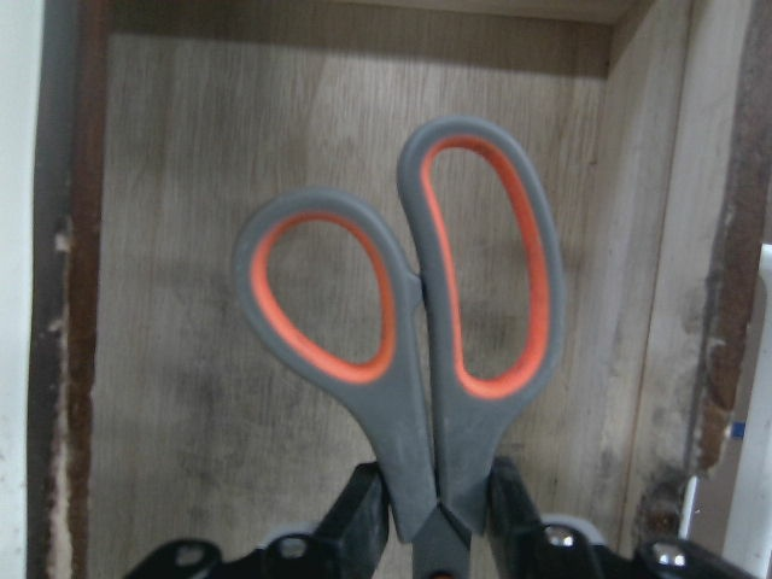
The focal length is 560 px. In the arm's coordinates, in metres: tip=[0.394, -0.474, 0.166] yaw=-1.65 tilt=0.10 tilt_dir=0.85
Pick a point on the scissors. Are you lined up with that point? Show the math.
Scissors: pixel (438, 489)
Going straight down, the gripper lands at: (430, 492)
Error right in the picture ≈ 0.002 m
Error up in the picture ≈ 0.009 m
Picture right, in the arm's axes = (cos(yaw), sin(yaw)) = (cos(-1.65), sin(-1.65)) = (-0.079, -0.997)
Picture up, in the arm's axes = (-sin(yaw), cos(yaw)) = (0.997, -0.079)
Move = error right × picture right + error up × picture up = 0.002 × (-0.079, -0.997) + 0.009 × (0.997, -0.079) = (0.009, -0.003) m
New position = tip + move = (0.394, -0.474) + (0.009, -0.003) = (0.403, -0.477) m
Distance to move = √(0.009² + (-0.003)²) = 0.009 m
Lined up (within 0.02 m)? 0.009 < 0.02, so yes
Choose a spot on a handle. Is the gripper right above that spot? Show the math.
Handle: pixel (475, 407)
Going straight down, the gripper lands at: (430, 492)
Error right in the picture ≈ 0.013 m
Error up in the picture ≈ 0.031 m
Picture right, in the arm's axes = (cos(yaw), sin(yaw)) = (cos(-1.65), sin(-1.65)) = (-0.079, -0.997)
Picture up, in the arm's axes = (-sin(yaw), cos(yaw)) = (0.997, -0.079)
Move = error right × picture right + error up × picture up = 0.013 × (-0.079, -0.997) + 0.031 × (0.997, -0.079) = (0.030, -0.015) m
New position = tip + move = (0.394, -0.474) + (0.030, -0.015) = (0.424, -0.489) m
Distance to move = √(0.030² + (-0.015)²) = 0.034 m
Lined up (within 0.02 m)? 0.034 ≥ 0.02, so no
